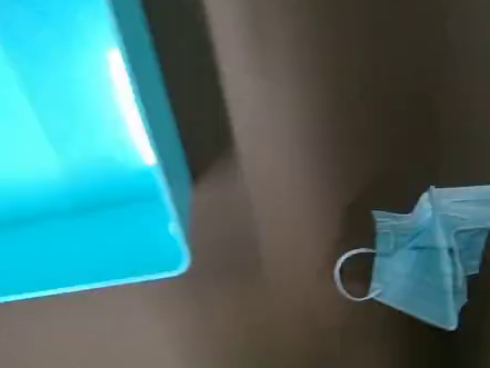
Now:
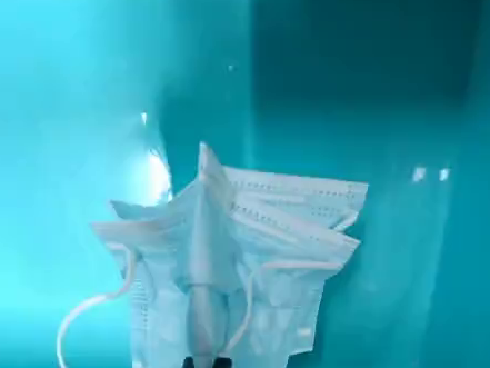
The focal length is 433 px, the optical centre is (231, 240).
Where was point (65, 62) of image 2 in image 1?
out of view
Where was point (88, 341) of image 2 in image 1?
out of view
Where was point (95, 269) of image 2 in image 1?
out of view
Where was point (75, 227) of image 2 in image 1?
out of view
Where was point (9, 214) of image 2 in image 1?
out of view
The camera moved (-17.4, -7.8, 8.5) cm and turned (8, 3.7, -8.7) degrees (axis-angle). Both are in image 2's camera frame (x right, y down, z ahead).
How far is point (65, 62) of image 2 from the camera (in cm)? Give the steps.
In image 1: out of view, so can't triangulate
Depth ≈ 20.9 cm
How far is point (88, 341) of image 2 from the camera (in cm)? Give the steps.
In image 1: out of view, so can't triangulate
Depth ≈ 27.9 cm
